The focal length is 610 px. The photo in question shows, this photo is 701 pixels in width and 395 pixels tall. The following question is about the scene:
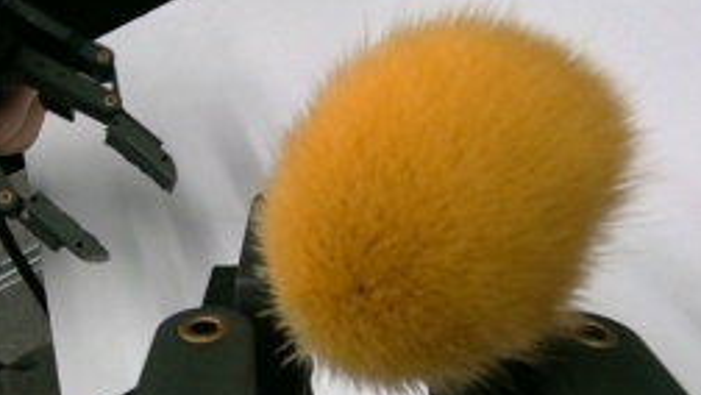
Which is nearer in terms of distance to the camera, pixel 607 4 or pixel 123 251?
pixel 123 251

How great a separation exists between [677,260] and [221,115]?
0.281 metres

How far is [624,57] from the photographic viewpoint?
35.3 centimetres

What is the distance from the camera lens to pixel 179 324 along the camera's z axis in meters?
0.075

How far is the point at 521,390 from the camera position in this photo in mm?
75

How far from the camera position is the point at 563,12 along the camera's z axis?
1.272 ft

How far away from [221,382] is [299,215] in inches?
0.78

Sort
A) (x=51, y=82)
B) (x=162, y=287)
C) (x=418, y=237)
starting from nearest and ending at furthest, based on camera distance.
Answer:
(x=418, y=237)
(x=51, y=82)
(x=162, y=287)

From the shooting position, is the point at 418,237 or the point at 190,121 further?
the point at 190,121

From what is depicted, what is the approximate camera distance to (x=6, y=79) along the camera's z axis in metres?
0.262

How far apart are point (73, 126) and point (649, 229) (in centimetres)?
38.8

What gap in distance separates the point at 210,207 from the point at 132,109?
131 mm

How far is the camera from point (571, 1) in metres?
0.392

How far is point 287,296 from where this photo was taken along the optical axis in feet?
0.214

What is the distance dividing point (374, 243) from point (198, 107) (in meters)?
0.385

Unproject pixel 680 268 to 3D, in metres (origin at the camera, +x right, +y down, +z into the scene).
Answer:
(0.141, 0.030, 0.272)

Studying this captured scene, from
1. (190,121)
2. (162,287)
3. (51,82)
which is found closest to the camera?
(51,82)

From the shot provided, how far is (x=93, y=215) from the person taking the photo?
38.2cm

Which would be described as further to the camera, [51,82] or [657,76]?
[657,76]

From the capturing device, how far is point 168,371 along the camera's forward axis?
66mm

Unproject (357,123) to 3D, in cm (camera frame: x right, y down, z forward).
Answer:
(0.1, -0.8, 6.3)

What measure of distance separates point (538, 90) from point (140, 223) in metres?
0.343

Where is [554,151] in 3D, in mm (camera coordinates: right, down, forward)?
(20, -4, 60)
